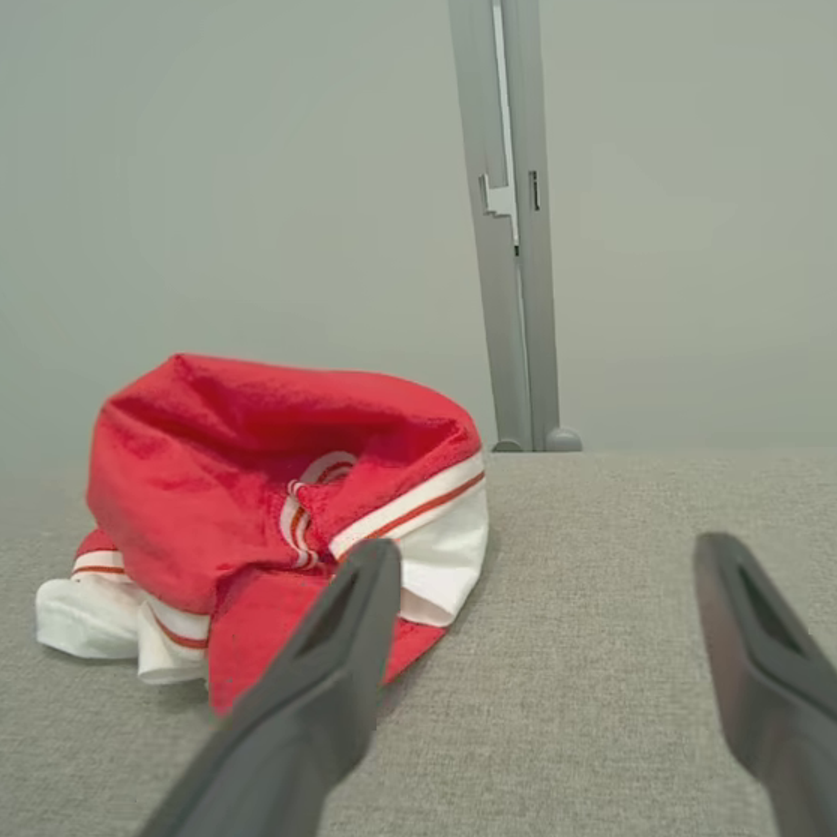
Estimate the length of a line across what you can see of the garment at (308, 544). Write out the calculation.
Real size: about 16.0 cm
Edge pixels: (90, 469), (467, 600)
Apparent size = sqrt((467 - 90)^2 + (600 - 469)^2) = 399 px
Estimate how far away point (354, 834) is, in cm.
22.8
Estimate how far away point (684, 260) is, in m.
0.702
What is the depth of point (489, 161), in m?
0.679
